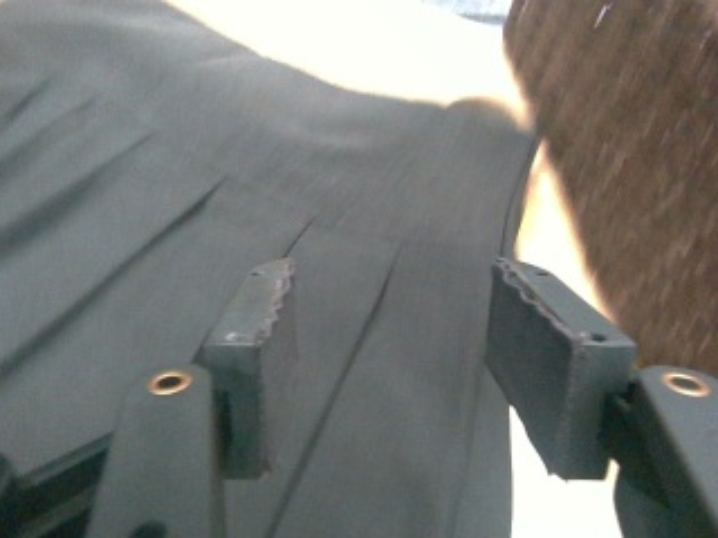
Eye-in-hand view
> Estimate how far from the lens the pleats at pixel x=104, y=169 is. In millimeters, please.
approx. 291 millimeters
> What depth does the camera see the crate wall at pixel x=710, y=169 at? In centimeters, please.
approx. 17.8 centimeters
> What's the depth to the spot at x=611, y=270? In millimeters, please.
approx. 240 millimeters
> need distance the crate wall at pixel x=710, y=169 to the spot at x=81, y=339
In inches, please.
approx. 11.0 inches
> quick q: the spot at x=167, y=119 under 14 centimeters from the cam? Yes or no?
no
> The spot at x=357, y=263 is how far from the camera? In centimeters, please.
approx. 26.1 centimeters
